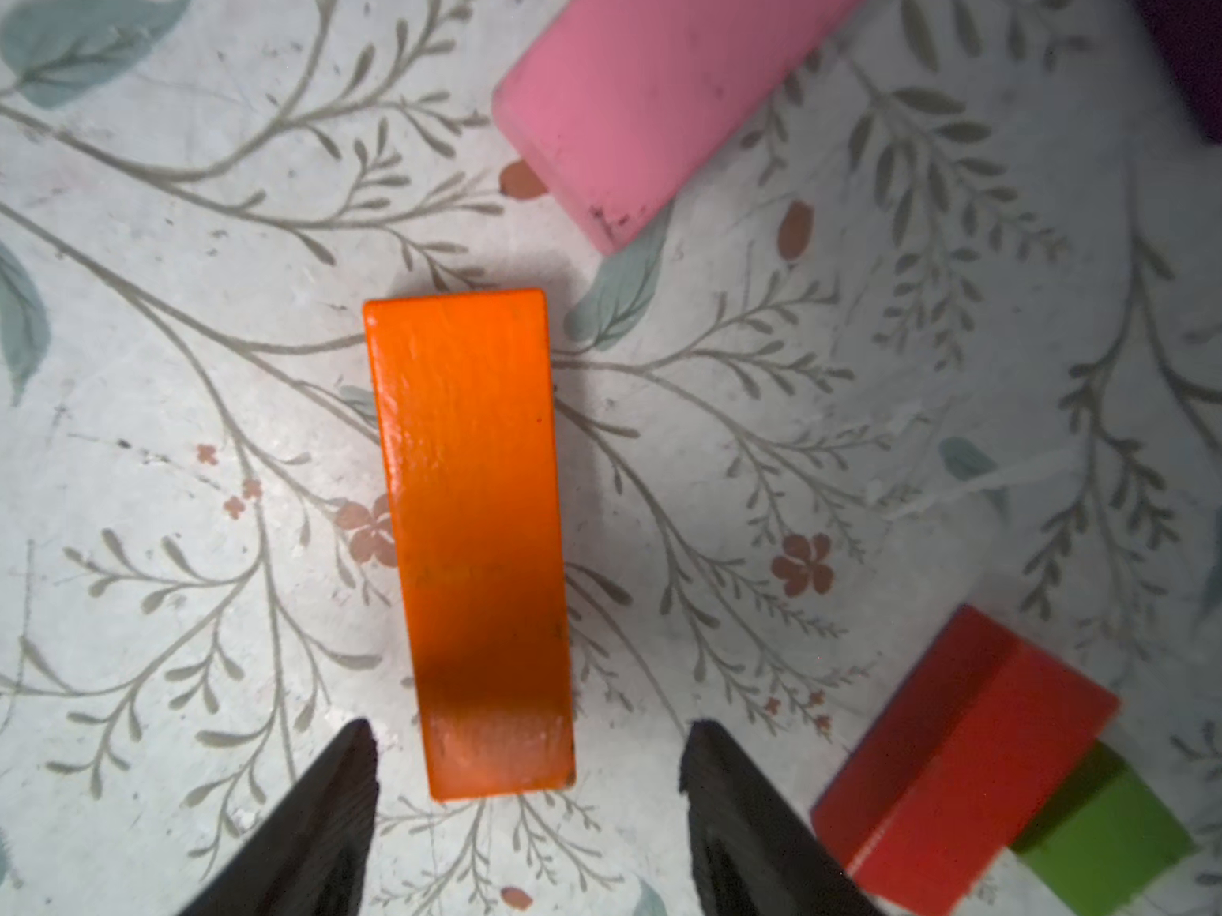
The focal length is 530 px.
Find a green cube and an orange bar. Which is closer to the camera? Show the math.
Green cube: pixel (1108, 837), depth ≈ 11.3 cm
Orange bar: pixel (476, 541), depth ≈ 9.1 cm
Depths: 9.1 < 11.3
Closer to the camera: orange bar
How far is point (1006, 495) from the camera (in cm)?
11.1
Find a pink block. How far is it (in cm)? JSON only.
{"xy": [667, 90], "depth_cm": 7.7}
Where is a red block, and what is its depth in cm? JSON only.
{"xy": [970, 764], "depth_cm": 10.8}
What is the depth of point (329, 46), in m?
0.09
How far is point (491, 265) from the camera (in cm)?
9.5
